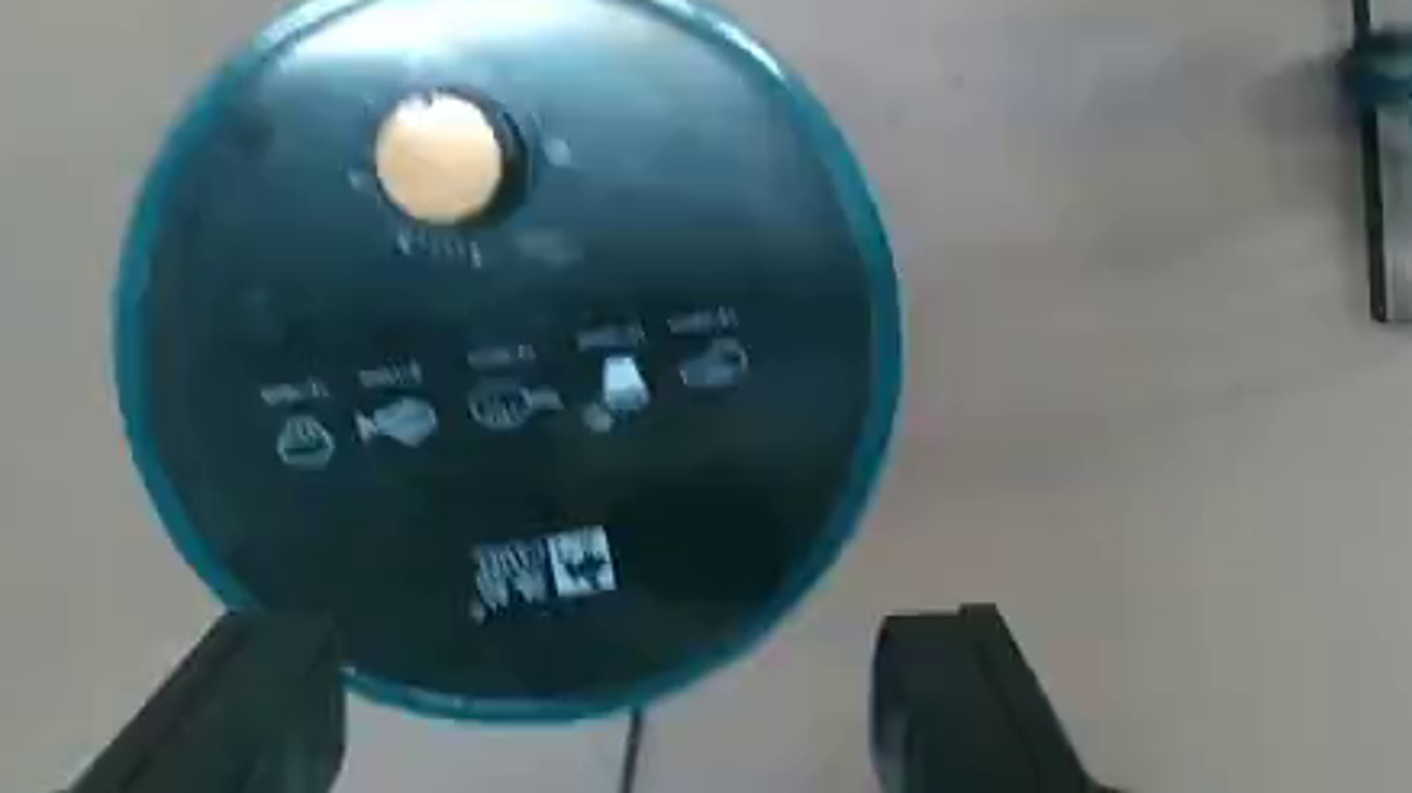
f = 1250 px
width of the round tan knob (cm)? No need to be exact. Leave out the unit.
3

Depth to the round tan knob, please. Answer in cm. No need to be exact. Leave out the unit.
30

